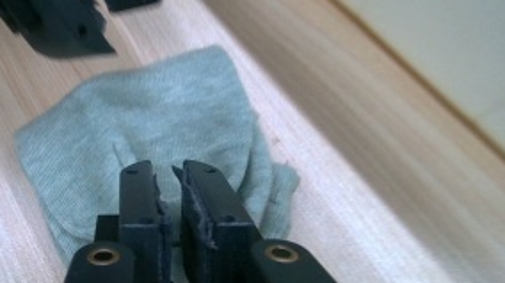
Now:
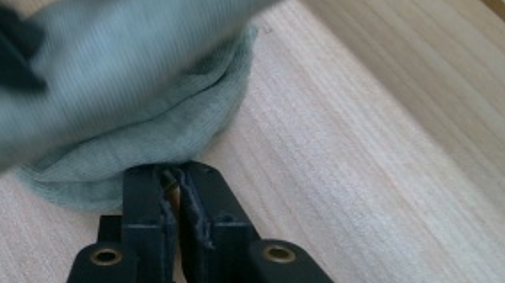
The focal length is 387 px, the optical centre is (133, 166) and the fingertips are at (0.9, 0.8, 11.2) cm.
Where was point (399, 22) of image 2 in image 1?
[389, 137]
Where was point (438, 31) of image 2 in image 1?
[423, 146]
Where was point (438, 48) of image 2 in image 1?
[423, 162]
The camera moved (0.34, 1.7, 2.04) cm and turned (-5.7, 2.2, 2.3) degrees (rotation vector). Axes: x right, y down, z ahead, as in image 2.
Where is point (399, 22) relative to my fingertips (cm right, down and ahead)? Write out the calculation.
Same point in image 1: (389, 137)
Lens distortion: small
With the camera's turn undone = (389, 137) rotated by (5.7, -2.2, -2.3) degrees = (369, 89)
Disparity in y = 89 - 22 = 67 px
Pixels from centre = 89 - 166 = -77 px
Depth = (focal length · move down - pixels from centre · move ahead) / disparity = (387 · 1.7 - (-77) · 2.04) / 67 = (657.9 - (-157.08)) / 67 = 814.98 / 67 = 12.2 cm
Right of the camera = (x - centre x) · depth / focal length = (399 - 133) · 12.2 / 387 = 8.4 cm
Down from the camera = (y - centre y) · depth / focal length = (22 - 166) · 12.2 / 387 = -4.5 cm
From the fingertips = (right, down, depth) - fingertips = (8.4, -4.5, 12.2) - (0.9, 0.8, 11.2) = (7.5, -5.3, 1.0) cm
Between the fingers? no
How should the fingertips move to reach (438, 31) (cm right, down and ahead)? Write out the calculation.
Same point in image 1: (423, 146)
Lens distortion: small
With the camera's turn undone = (423, 146) rotated by (5.7, -2.2, -2.3) degrees = (402, 97)
Disparity in y = 97 - 31 = 66 px
Pixels from centre = 97 - 166 = -69 px
Depth = (focal length · move down - pixels from centre · move ahead) / disparity = (387 · 1.7 - (-69) · 2.04) / 66 = (657.9 - (-140.76)) / 66 = 798.66 / 66 = 12.1 cm
Right of the camera = (x - centre x) · depth / focal length = (438 - 133) · 12.1 / 387 = 9.5 cm
Down from the camera = (y - centre y) · depth / focal length = (31 - 166) · 12.1 / 387 = -4.2 cm
From the fingertips = (right, down, depth) - fingertips = (9.5, -4.2, 12.1) - (0.9, 0.8, 11.2) = (8.6, -5.0, 0.9) cm
Between the fingers? no
